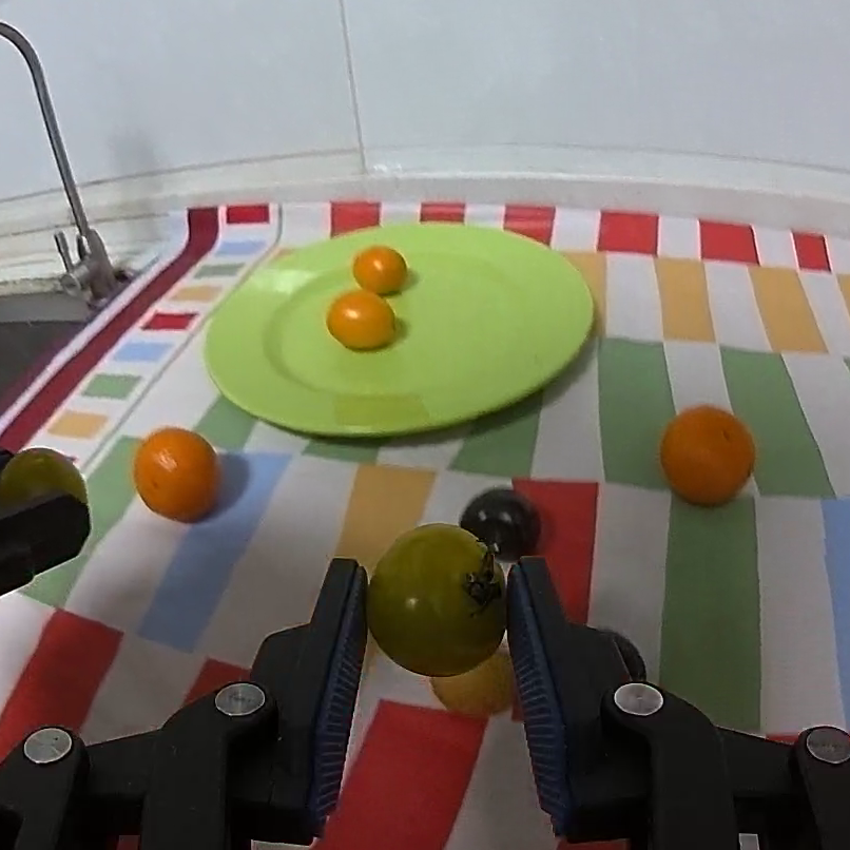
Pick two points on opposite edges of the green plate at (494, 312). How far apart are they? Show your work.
Real span: about 21.4 cm
Opposite edges: (208, 369), (587, 290)
Apparent span = sqrt((587 - 208)^2 + (369 - 290)^2) = 387 px
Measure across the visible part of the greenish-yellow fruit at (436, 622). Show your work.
Real span: about 2.9 cm
Opposite edges: (430, 525), (440, 676)
Apparent span = sqrt((440 - 430)^2 + (676 - 525)^2) = 151 px
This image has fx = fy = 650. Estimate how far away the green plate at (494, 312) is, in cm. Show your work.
Depth = focal length * real span / apparent span = 650 * 21.4 / 387 = 35.9 cm
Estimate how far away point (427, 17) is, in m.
0.402
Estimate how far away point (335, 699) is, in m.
0.084
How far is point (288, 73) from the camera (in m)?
0.448
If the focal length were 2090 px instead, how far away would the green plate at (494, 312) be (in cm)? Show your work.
Depth = focal length * real span / apparent span = 2090 * 21.4 / 387 = 115.6 cm
